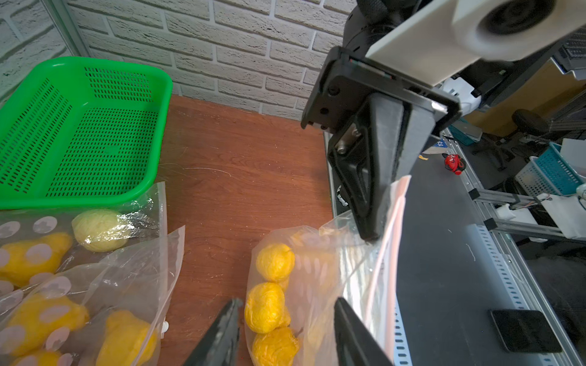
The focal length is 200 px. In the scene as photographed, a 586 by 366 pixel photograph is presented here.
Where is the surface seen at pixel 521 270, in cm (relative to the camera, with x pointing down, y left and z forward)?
(21.0, -64.0, 56.2)

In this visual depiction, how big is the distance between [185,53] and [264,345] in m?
0.67

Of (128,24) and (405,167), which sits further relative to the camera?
(128,24)

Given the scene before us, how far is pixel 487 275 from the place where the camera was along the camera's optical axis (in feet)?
1.74

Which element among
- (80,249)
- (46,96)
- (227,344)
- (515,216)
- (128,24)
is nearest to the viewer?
(227,344)

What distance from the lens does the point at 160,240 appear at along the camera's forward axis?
1.140 feet

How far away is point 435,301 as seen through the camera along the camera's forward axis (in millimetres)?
466

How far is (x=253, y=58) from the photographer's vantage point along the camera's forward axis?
57.2cm

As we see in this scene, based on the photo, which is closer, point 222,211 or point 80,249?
point 80,249

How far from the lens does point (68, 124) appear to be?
484 millimetres

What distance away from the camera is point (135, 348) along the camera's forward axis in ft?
0.89

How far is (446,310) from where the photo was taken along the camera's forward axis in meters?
0.46

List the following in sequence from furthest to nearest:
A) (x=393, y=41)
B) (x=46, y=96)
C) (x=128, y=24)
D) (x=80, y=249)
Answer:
(x=128, y=24) → (x=46, y=96) → (x=80, y=249) → (x=393, y=41)

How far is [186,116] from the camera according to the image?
596 millimetres

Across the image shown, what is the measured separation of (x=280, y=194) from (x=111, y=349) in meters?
0.38

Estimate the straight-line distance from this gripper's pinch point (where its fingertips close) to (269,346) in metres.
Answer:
0.24

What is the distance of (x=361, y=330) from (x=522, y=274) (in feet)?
2.63

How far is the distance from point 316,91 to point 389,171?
0.239 feet

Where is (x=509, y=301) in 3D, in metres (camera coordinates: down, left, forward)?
(0.261, -0.547, 0.506)

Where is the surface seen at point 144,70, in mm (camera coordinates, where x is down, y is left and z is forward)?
(-273, 357, 507)

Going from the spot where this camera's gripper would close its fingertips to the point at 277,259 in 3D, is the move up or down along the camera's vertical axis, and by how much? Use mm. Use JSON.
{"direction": "down", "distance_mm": 53}

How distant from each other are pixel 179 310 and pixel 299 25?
64.2 cm

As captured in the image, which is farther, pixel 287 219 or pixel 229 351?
pixel 287 219

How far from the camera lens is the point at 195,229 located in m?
0.44

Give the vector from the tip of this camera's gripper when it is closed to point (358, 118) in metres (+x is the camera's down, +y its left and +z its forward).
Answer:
(-0.095, -0.047, 0.044)

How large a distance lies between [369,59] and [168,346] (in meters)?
0.46

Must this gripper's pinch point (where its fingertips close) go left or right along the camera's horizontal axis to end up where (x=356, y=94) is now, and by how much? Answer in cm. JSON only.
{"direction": "right", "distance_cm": 4.4}
